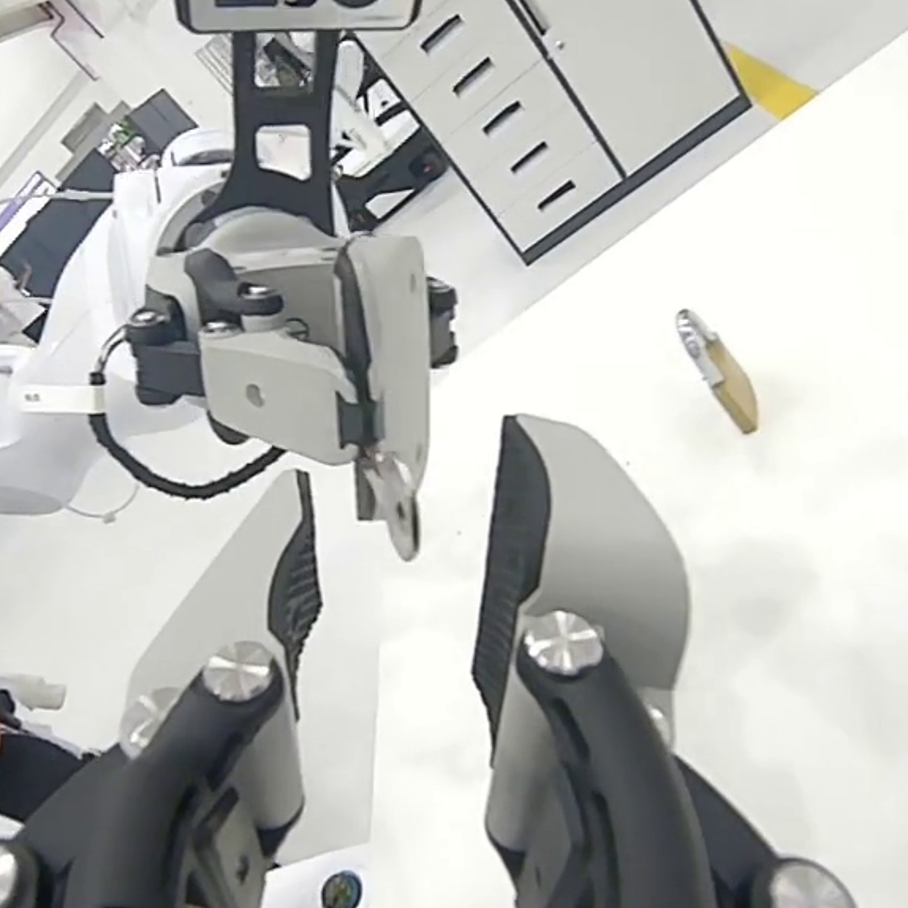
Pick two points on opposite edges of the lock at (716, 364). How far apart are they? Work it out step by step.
Real span ≈ 6.7 cm
Edges: (680, 310), (757, 426)
Span in pixels = sqrt((757 - 680)^2 + (426 - 310)^2) = 139 px
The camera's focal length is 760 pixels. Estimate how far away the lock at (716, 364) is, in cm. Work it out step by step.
Depth = focal length * real span / span in pixels = 760 * 6.7 / 139 = 36.6 cm
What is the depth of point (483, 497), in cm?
50.1
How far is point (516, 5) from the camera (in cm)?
195.9
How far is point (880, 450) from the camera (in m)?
0.307
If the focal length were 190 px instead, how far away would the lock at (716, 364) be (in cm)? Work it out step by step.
Depth = focal length * real span / span in pixels = 190 * 6.7 / 139 = 9.2 cm
